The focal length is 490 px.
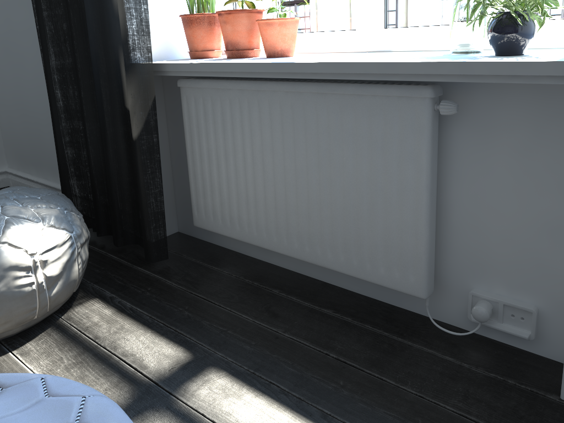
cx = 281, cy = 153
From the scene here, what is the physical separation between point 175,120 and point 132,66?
0.40 m

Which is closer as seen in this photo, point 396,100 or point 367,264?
point 396,100

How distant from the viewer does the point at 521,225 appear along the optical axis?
1228 millimetres

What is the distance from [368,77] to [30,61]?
6.67 ft

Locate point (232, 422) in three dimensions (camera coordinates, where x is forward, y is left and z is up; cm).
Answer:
(110, 11, -61)

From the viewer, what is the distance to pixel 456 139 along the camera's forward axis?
4.23ft

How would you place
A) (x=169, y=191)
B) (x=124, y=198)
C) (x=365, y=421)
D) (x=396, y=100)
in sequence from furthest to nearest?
(x=169, y=191) → (x=124, y=198) → (x=396, y=100) → (x=365, y=421)

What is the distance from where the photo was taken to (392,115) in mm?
1291

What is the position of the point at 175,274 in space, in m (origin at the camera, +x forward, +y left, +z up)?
(1.81, 0.40, -0.45)

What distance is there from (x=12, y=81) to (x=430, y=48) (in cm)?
231

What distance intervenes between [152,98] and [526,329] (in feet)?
4.51

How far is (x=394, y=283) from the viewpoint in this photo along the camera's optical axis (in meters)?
1.40

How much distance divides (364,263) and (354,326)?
0.61 ft

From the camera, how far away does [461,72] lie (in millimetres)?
1097

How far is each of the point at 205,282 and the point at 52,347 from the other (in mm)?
523

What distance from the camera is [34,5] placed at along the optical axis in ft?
6.91

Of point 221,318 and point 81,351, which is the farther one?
point 221,318

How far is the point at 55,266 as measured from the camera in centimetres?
148

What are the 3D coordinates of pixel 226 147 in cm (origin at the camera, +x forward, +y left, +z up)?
(174, 20, 2)

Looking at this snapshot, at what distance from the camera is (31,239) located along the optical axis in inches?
57.0

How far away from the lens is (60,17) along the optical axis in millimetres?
1977

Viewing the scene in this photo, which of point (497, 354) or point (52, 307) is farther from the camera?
point (52, 307)

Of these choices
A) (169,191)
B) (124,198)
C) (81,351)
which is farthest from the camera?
(169,191)
